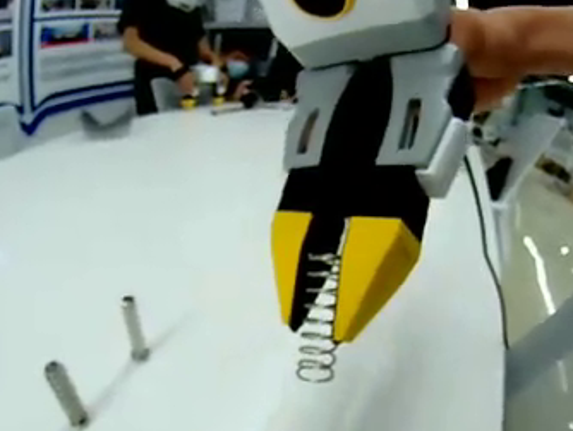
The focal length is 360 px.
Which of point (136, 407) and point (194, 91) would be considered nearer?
point (136, 407)

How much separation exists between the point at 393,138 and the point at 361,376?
0.659 ft

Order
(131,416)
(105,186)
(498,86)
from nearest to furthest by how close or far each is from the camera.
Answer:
(498,86)
(131,416)
(105,186)

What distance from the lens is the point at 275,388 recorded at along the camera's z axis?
0.24 meters

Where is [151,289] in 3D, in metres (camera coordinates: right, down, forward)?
(-0.135, 0.070, 0.341)

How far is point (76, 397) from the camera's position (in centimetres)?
18.5

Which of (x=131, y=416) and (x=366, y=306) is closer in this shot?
(x=366, y=306)

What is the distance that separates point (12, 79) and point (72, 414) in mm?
2201

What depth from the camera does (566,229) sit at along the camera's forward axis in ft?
9.66

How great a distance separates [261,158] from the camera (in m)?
0.79

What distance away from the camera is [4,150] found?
81.5 centimetres

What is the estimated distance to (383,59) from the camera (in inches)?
6.00

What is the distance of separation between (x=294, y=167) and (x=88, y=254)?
0.34m

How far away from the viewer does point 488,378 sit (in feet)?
0.85

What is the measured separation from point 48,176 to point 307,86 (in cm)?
69.5

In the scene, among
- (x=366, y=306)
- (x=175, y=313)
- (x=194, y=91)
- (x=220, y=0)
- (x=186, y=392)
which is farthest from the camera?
(x=220, y=0)

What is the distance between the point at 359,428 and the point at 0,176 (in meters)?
0.89

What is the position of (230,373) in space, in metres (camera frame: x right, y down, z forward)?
(-0.043, 0.118, 0.255)

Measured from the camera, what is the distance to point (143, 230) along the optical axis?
453 mm

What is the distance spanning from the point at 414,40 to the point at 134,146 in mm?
846

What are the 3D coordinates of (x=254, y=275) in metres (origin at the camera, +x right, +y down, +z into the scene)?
(-0.034, 0.063, 0.381)

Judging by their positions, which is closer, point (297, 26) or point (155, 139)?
point (297, 26)

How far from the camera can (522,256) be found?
2253mm
